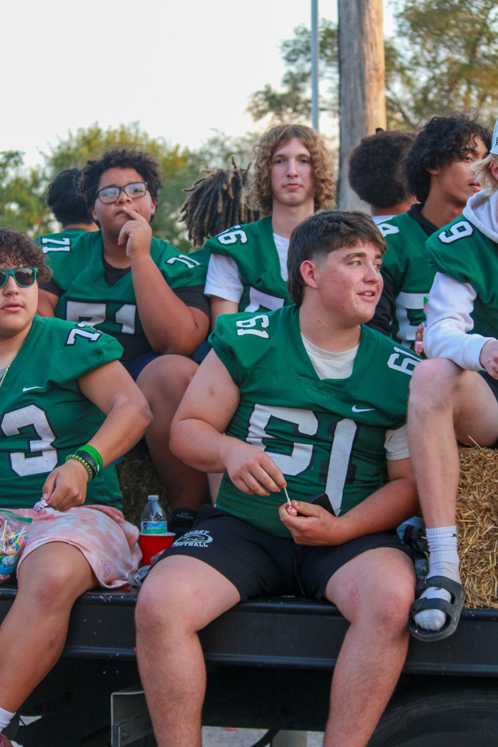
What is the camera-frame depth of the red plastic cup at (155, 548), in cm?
611.7
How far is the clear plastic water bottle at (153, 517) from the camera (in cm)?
646.9
